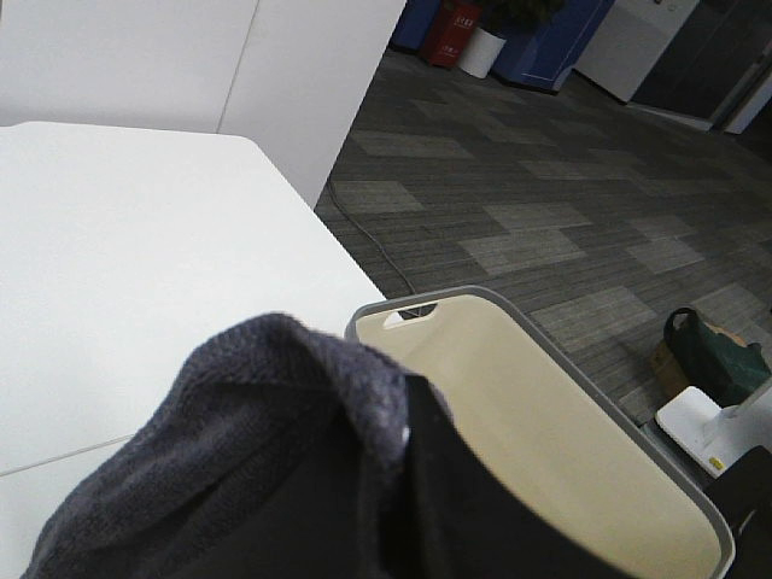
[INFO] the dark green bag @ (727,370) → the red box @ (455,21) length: 151.2 in
